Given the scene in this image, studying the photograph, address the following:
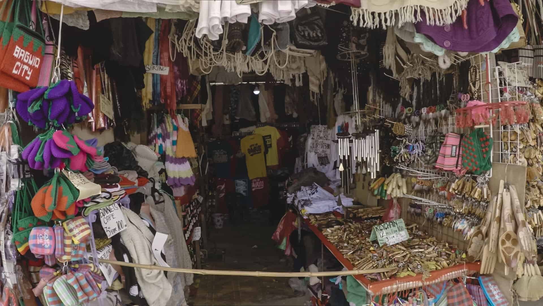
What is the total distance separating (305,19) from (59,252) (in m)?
2.51

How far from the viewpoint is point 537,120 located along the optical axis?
277 cm

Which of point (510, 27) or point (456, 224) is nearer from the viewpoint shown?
point (510, 27)

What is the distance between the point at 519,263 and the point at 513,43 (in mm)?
1627

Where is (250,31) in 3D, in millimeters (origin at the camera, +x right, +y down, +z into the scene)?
(-158, -910, 2650)

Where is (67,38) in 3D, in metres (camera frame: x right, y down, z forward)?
(-1.46, -0.82, 2.54)

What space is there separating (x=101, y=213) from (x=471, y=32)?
293 cm

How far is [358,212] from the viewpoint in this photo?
4.59 m

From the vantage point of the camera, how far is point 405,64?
3402 millimetres

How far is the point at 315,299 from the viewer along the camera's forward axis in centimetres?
446

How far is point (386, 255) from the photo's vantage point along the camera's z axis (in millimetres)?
3082

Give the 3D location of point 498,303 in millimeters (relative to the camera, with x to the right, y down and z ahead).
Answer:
(1738, 1148, 2701)

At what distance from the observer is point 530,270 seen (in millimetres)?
2639

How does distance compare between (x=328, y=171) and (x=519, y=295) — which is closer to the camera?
(x=519, y=295)

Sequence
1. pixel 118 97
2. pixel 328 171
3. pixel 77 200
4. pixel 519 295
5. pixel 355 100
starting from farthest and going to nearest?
pixel 328 171 > pixel 355 100 > pixel 118 97 > pixel 519 295 > pixel 77 200

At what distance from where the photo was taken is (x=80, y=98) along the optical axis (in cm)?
202

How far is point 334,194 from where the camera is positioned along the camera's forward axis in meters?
5.52

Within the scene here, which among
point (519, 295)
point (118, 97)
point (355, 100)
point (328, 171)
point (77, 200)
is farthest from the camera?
point (328, 171)

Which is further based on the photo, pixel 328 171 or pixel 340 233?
pixel 328 171

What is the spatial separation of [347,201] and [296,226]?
34.5 inches

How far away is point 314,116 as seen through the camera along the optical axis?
6473 millimetres

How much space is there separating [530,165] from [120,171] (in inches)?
139

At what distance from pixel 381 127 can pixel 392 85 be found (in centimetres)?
48
